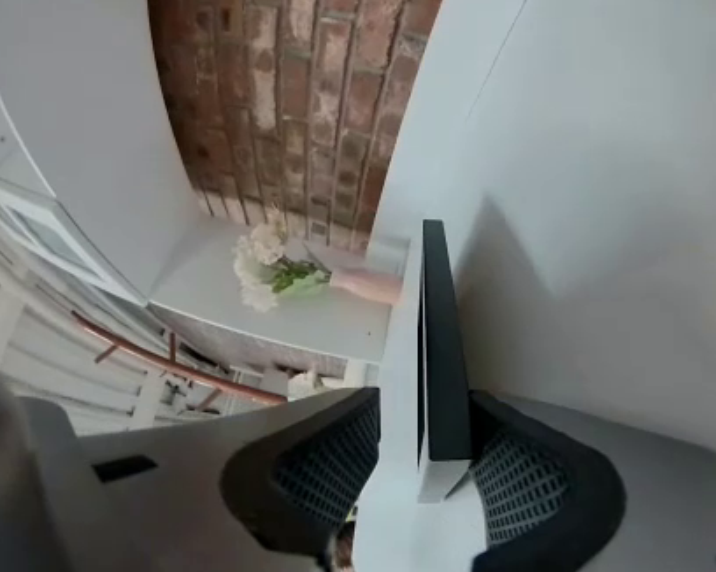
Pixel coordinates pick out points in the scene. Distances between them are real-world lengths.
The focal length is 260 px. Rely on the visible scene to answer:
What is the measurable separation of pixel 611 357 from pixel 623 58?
0.415 ft

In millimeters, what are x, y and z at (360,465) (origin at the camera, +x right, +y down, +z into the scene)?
(-2, 71, 97)

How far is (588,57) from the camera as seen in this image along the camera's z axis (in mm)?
74

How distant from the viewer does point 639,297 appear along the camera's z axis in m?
0.053

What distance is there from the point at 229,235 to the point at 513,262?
62.6cm

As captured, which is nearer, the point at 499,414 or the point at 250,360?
the point at 499,414

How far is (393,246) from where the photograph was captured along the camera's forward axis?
1.814ft

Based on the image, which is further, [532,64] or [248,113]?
[248,113]

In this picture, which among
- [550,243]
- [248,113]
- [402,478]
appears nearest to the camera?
[550,243]

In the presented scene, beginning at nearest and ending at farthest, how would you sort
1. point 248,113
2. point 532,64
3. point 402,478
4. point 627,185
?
point 627,185
point 532,64
point 402,478
point 248,113

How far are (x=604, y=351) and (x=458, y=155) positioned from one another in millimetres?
295

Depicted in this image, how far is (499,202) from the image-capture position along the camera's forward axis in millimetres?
163

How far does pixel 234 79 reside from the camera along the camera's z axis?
0.388m

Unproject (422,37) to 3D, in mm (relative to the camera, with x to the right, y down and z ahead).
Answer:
(69, -339, 269)

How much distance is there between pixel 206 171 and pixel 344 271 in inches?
17.35

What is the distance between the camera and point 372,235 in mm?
543

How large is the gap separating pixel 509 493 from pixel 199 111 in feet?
2.228

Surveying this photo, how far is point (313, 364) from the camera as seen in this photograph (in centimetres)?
215.3

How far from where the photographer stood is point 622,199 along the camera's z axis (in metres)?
0.062

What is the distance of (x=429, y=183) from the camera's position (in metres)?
0.392

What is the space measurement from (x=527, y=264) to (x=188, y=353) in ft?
12.393

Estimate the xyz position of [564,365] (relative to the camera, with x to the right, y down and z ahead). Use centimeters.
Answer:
(7.7, 3.3, 8.1)

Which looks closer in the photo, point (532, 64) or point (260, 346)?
point (532, 64)
